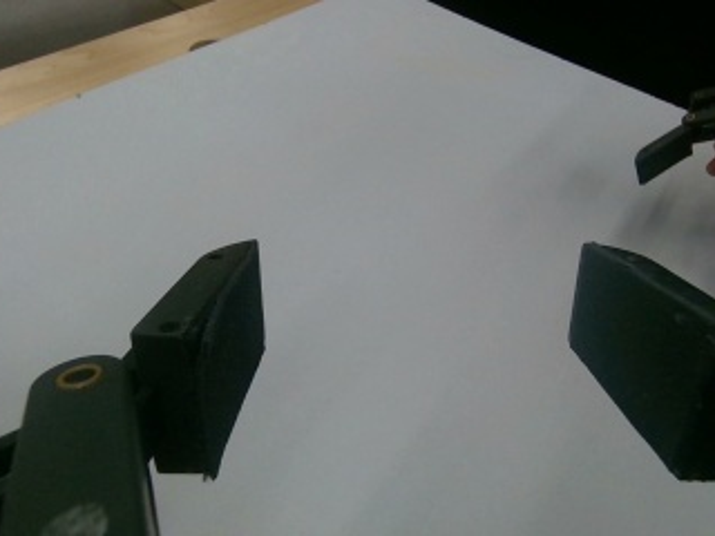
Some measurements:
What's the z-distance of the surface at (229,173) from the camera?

Maybe 0.332m.

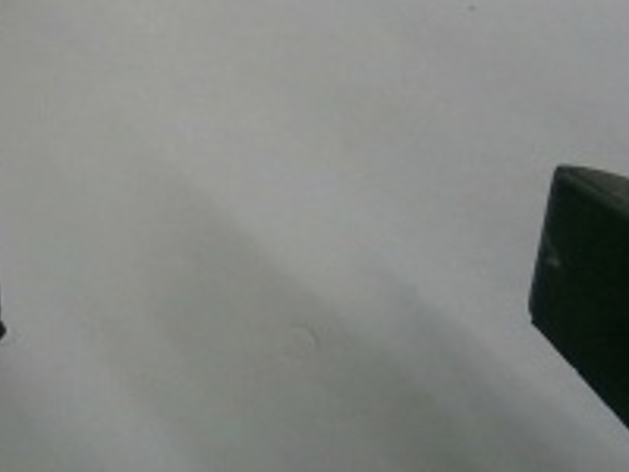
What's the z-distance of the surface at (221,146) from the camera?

Maybe 0.153m.

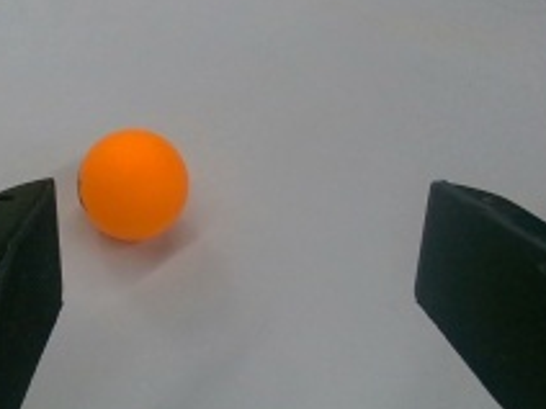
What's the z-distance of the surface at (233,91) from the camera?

Maybe 0.280m.

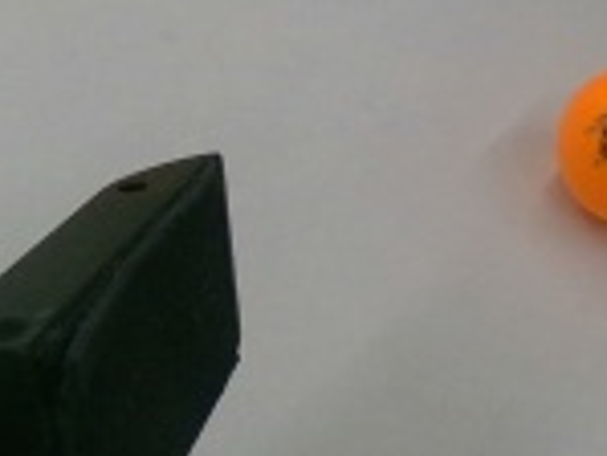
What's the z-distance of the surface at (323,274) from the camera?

Maybe 0.207m.

